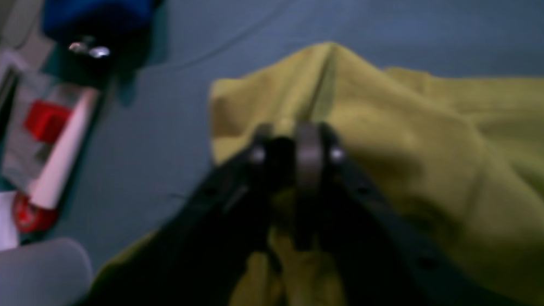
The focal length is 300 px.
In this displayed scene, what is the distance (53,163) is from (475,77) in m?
0.342

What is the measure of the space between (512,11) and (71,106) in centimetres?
35.4

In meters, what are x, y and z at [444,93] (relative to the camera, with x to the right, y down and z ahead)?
(0.086, -0.030, 0.143)

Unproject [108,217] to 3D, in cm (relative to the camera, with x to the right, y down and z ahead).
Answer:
(-14.6, 5.9, 27.3)

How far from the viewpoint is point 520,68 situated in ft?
0.479

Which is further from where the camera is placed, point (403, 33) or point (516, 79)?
point (403, 33)

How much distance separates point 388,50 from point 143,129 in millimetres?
207

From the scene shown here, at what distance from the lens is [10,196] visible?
1.089 feet

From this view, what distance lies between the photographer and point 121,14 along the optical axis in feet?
0.795

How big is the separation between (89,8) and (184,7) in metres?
0.069

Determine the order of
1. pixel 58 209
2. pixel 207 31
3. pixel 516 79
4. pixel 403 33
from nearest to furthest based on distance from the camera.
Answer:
1. pixel 516 79
2. pixel 403 33
3. pixel 207 31
4. pixel 58 209

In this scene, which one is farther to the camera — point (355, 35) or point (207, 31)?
point (207, 31)

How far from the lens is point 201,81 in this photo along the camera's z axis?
0.246 meters

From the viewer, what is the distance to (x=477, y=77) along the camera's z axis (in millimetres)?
155

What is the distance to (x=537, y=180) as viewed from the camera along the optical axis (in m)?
0.111

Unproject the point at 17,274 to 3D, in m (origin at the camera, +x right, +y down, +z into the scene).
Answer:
(-0.194, 0.093, 0.232)

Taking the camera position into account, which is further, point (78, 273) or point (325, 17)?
point (78, 273)

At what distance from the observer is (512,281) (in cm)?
10.8

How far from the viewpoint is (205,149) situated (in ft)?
0.773

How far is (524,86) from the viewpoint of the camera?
127mm

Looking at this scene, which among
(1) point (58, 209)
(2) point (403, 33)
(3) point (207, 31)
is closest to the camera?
(2) point (403, 33)

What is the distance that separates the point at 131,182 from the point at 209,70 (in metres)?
0.119
